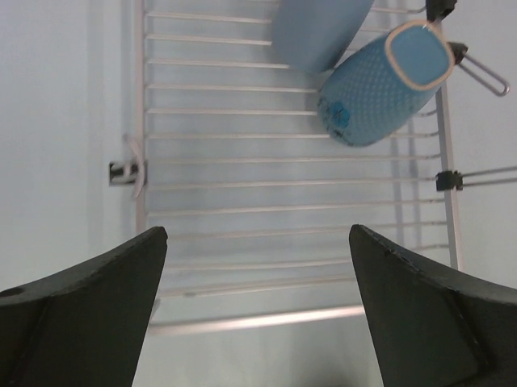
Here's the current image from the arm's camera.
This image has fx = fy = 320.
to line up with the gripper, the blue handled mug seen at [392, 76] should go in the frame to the left.
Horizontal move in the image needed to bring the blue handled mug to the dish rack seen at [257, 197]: left.
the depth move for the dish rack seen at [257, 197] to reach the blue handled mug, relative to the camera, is closer
